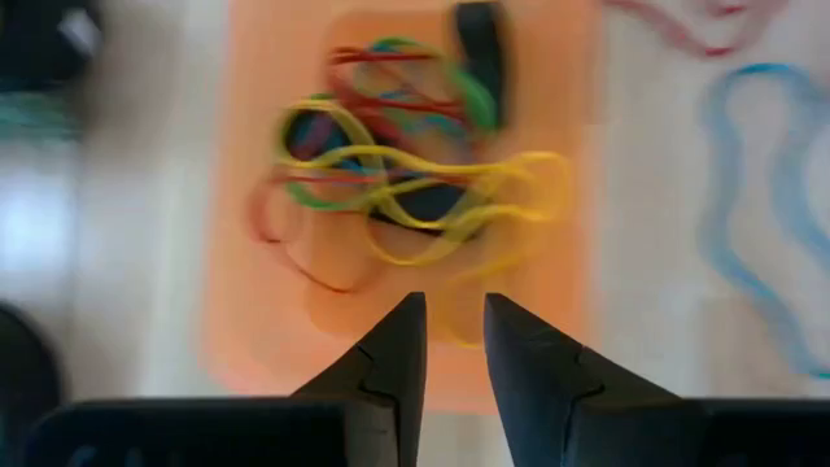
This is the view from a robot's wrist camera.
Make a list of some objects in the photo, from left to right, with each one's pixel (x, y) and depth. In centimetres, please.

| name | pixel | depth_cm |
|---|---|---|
| red rubber band | [260, 196] | 21.0 |
| orange plastic tray | [267, 330] | 20.4 |
| green rubber band | [295, 190] | 17.7 |
| red rubber band | [453, 109] | 19.7 |
| black plastic part | [479, 26] | 17.9 |
| green rubber band | [479, 105] | 18.8 |
| yellow rubber band | [547, 173] | 19.8 |
| blue rubber band | [790, 205] | 18.7 |

